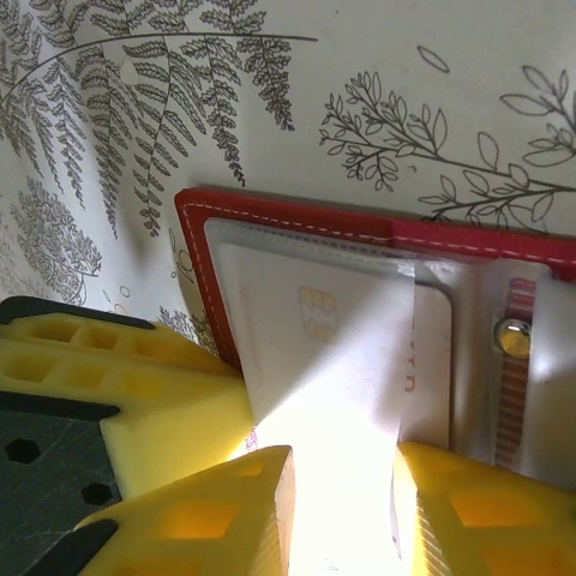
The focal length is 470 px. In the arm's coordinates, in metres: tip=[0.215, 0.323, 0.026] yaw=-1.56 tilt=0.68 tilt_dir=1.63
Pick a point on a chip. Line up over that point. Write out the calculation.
Chip: at (312, 324)
Where the gripper would land: (367, 443)
Offset right in the image ~ -0.013 m
Offset up in the image ~ 0.025 m
Image right, in the arm's axes = (cos(yaw), sin(yaw)) = (cos(-1.56), sin(-1.56)) = (0.011, -1.000)
Image up, in the arm's axes = (-sin(yaw), cos(yaw)) = (1.000, 0.011)
Move = offset right * image right + offset up * image up = -0.013 * (0.011, -1.000) + 0.025 * (1.000, 0.011) = (0.025, 0.013) m
Target = tip + move = (0.215, 0.323) + (0.025, 0.013) = (0.240, 0.336) m
Length of the move = sqrt(0.025**2 + 0.013**2) = 0.028 m
Lined up already (within 0.02 m)? 0.028 >= 0.02, so no
